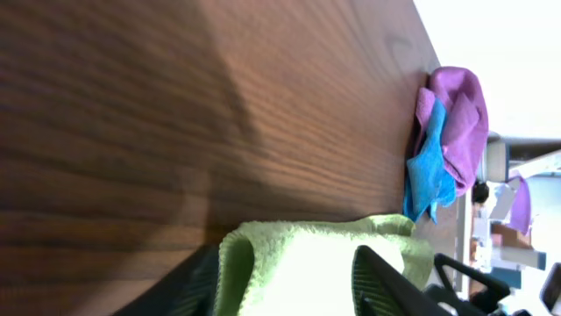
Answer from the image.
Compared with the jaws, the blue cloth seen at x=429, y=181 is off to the right.
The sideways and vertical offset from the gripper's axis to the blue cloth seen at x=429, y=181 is 18 cm to the right and 11 cm down.
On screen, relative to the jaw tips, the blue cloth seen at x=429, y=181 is higher.
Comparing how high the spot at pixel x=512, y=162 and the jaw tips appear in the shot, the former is higher.
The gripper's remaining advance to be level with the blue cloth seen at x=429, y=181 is 23 cm.
